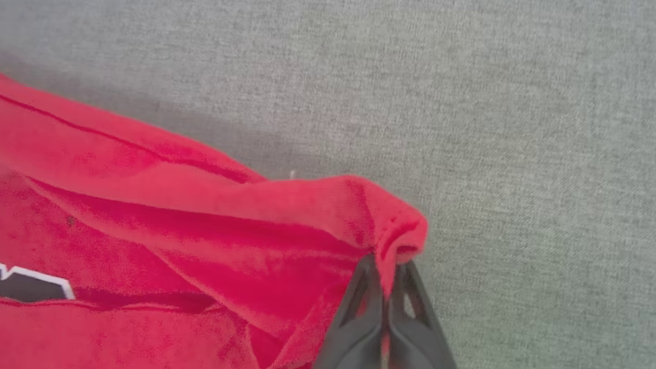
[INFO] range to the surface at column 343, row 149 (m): 0.166
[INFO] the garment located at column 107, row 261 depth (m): 0.175
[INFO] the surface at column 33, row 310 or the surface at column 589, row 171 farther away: surface at column 33, row 310
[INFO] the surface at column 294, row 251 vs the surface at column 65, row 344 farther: surface at column 65, row 344
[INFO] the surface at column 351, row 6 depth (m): 0.182
